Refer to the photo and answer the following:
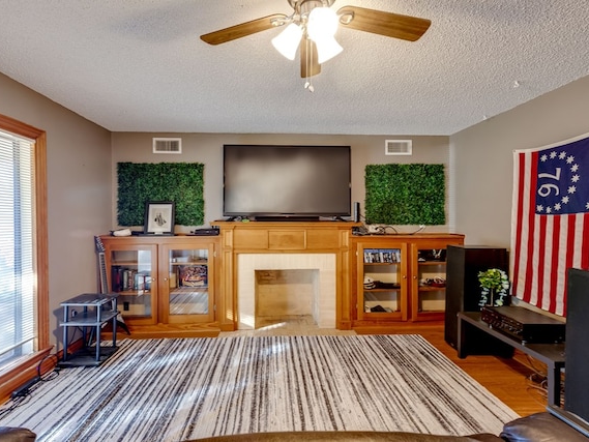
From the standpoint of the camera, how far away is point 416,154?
428 cm

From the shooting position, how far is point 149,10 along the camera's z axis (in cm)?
163

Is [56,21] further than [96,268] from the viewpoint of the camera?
No

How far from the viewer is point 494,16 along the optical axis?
5.74 ft

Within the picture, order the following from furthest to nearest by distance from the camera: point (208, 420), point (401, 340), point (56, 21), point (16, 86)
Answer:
1. point (401, 340)
2. point (16, 86)
3. point (208, 420)
4. point (56, 21)

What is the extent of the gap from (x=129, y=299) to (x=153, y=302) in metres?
0.43

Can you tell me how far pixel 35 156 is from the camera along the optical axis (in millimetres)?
2691

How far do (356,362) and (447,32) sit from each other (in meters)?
2.80

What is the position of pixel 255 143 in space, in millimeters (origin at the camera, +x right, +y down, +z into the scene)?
(-541, -1058, 4066)

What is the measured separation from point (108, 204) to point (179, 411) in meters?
2.86

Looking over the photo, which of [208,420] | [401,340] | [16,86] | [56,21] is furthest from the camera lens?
[401,340]

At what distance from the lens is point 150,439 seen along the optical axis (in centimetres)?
189

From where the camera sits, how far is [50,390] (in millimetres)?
2413

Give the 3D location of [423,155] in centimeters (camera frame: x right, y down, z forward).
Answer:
(182, -92, 429)

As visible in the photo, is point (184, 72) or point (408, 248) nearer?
point (184, 72)

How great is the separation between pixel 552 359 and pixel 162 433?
8.95 feet

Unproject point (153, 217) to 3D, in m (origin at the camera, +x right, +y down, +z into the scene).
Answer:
(-1.87, -0.04, 3.92)

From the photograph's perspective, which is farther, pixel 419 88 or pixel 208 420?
pixel 419 88

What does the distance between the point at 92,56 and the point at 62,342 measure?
8.93 feet

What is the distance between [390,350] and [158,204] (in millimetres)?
3343

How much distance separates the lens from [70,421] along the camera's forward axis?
2.05 metres

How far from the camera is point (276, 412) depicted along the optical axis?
218 cm

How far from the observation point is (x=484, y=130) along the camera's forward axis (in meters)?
3.65
